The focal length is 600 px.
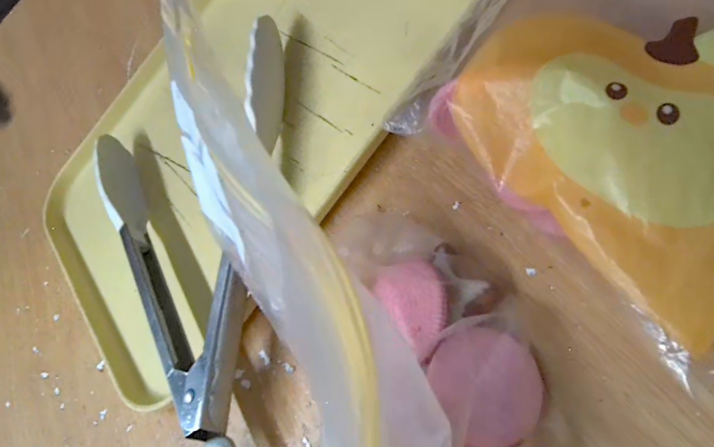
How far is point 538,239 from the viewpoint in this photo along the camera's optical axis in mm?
251

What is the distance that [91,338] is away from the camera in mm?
375

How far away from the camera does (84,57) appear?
20.17 inches

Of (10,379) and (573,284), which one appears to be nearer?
(573,284)

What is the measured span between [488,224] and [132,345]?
21.7 cm

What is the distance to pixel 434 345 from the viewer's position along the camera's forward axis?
9.56 inches

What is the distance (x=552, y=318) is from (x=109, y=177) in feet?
0.913

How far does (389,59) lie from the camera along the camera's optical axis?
32.8 cm

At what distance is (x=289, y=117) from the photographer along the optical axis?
0.352 metres

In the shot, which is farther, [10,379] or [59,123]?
[59,123]

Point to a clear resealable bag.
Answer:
(297, 252)

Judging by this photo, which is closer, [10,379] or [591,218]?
[591,218]

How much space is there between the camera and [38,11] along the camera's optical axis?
0.600 metres

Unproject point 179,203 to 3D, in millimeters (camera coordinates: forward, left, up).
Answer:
(375, 111, 12)

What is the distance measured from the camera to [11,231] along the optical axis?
0.469m

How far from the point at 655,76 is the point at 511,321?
3.99 inches

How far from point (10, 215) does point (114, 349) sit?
20.1 cm

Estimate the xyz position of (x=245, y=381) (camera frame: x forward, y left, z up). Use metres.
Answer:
(0.302, 0.055, -0.072)
